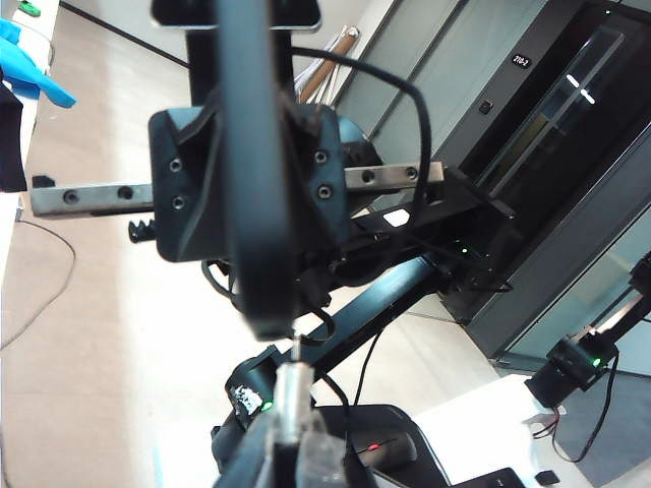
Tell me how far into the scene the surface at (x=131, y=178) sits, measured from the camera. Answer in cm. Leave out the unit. 241.8
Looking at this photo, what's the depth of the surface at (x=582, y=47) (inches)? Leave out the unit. 120.8
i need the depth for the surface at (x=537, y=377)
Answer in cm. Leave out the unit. 77.5
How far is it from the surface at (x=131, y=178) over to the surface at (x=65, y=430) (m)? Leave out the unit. 1.503
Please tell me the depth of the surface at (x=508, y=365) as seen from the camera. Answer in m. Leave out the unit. 3.160
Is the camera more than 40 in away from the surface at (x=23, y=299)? yep
